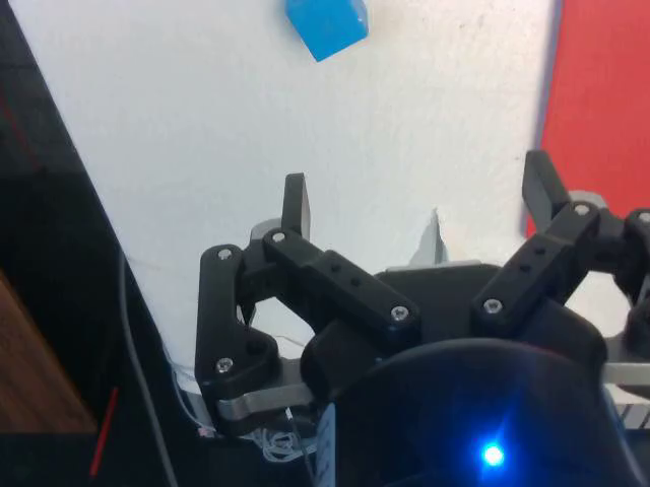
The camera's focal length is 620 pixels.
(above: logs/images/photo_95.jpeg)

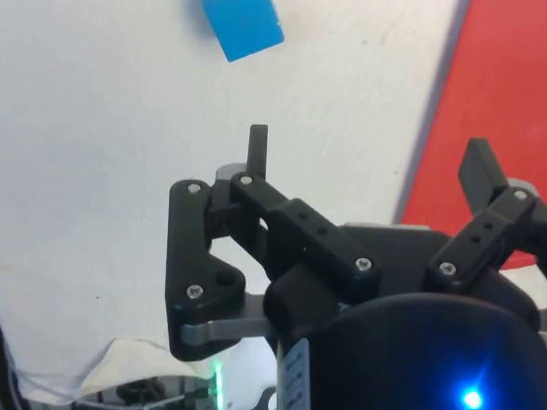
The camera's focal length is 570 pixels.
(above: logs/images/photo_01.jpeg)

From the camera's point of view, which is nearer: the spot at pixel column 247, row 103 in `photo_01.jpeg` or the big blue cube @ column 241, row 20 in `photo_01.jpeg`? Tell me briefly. The big blue cube @ column 241, row 20 in `photo_01.jpeg`, by the look of it.
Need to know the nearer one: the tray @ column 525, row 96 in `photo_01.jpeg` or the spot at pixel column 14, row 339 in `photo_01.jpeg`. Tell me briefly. The tray @ column 525, row 96 in `photo_01.jpeg` is nearer the lens.
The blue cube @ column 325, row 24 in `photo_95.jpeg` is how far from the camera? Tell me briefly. Around 0.488 m.
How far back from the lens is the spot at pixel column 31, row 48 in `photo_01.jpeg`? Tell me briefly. Estimated at 0.484 m.
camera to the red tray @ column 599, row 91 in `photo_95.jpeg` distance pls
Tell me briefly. Roughly 0.576 m from the viewpoint.
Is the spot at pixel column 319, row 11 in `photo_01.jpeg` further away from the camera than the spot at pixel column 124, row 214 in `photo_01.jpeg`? Nope.
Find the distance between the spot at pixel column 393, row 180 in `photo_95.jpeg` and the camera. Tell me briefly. Its depth is about 0.663 m.
